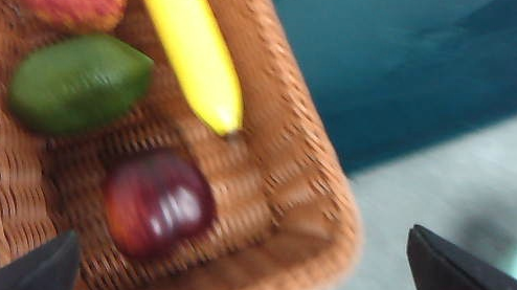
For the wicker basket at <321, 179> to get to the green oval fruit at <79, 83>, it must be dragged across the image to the left.
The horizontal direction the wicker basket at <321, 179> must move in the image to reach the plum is left.
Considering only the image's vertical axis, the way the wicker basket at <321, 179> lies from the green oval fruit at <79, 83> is down.
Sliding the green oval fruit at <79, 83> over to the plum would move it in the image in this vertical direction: down.
